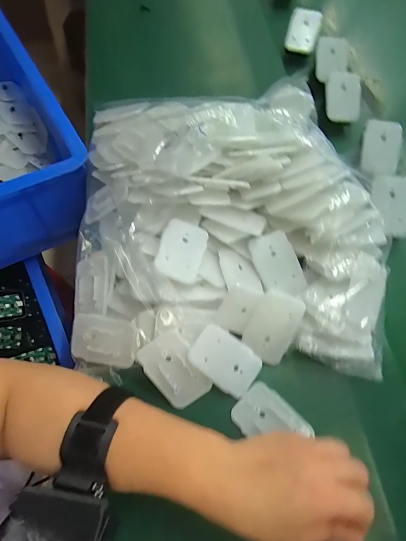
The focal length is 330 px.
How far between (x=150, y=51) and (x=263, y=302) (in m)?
0.65

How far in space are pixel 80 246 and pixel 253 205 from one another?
0.639ft

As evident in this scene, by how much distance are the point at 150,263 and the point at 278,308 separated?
0.12 metres

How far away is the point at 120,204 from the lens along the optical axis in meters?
0.36

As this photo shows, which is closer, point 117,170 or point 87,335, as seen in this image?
point 87,335

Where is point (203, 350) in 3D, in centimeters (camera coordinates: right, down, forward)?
(0.0, 7.3, 29.7)

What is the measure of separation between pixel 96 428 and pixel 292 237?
0.26m

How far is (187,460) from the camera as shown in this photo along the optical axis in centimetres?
23.3

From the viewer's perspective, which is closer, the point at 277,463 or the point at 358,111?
the point at 277,463

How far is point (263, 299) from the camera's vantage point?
307 mm

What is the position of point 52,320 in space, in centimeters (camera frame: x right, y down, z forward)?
(-21.5, 7.3, 46.7)

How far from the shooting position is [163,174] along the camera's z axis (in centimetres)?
34.6

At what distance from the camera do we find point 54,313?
0.47 m

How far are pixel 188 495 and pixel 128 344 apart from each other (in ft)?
0.43

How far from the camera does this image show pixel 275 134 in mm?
388

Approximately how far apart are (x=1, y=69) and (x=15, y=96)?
40mm

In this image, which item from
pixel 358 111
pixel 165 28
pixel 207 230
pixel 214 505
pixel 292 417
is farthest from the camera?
pixel 165 28

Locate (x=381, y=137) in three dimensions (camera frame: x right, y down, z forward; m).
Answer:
(0.211, -0.157, 0.408)

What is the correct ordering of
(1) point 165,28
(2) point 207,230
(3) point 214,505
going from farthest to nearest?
(1) point 165,28 → (2) point 207,230 → (3) point 214,505

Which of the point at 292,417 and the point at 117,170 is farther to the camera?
the point at 117,170

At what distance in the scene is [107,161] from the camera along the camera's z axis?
1.254 feet

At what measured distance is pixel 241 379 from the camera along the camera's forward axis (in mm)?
305

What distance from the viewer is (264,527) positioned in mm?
206
